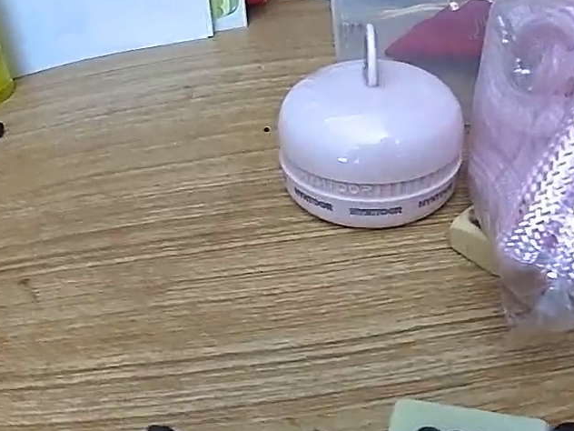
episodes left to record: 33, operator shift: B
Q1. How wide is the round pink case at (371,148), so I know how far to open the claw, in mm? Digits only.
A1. 62

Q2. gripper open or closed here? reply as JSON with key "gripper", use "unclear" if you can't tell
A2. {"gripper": "unclear"}

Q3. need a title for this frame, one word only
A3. Tabletop

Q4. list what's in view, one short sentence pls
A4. A round pale pink object with a loop on top, a clear plastic bag with pink contents, a see-through container, some white paper and a few pale yellow pieces on a wood-grain surface.

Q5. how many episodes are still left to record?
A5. 33 episodes

